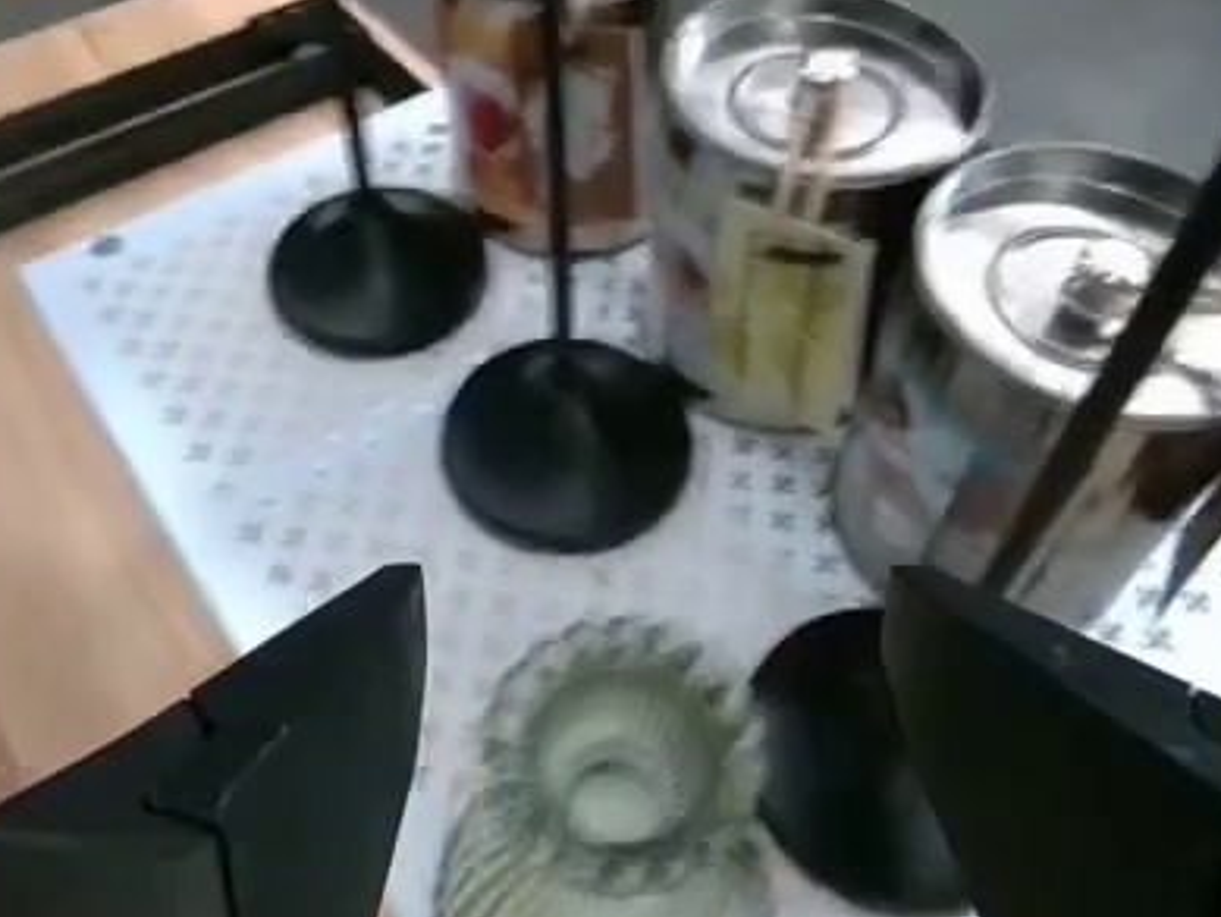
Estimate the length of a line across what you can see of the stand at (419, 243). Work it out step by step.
True size: about 5.8 cm
Edge pixels: (320, 203), (486, 271)
Size in pixels = sqrt((486 - 320)^2 + (271 - 203)^2) = 179 px
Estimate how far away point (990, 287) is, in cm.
19.4
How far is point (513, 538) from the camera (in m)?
0.26
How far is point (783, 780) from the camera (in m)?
0.21
